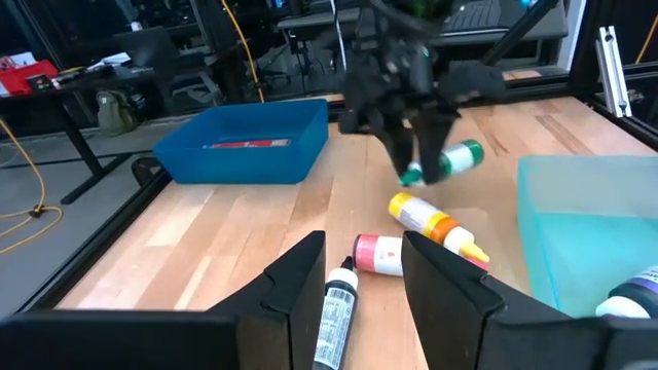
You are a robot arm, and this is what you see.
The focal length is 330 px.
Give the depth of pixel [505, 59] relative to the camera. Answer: 78.8 cm
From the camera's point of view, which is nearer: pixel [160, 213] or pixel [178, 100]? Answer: Pixel [160, 213]
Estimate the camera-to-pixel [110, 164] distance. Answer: 278.9 cm
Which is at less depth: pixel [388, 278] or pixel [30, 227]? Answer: Pixel [388, 278]
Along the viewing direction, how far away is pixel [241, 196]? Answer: 49.2 cm
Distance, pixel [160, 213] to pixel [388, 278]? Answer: 35.2 cm
